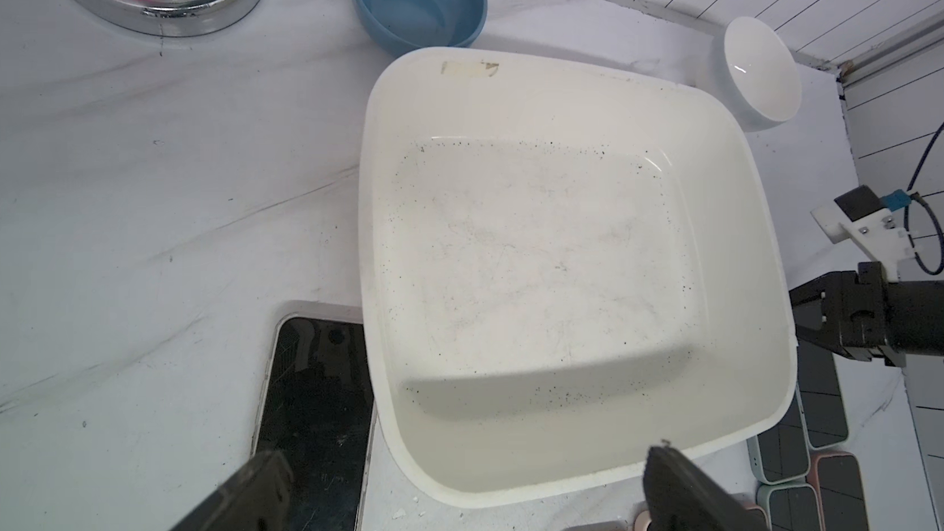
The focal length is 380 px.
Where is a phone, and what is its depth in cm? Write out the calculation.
Location: (317, 421)
Opposite edges: (256, 433), (369, 446)
Apparent size = sqrt((369 - 256)^2 + (446 - 433)^2) = 114 px
True size ≈ 7.4 cm
Depth = focal length * true size / apparent size = 380 * 7.4 / 114 = 24.7 cm
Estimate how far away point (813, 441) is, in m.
0.411
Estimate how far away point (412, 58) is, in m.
0.254
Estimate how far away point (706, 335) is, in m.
0.384
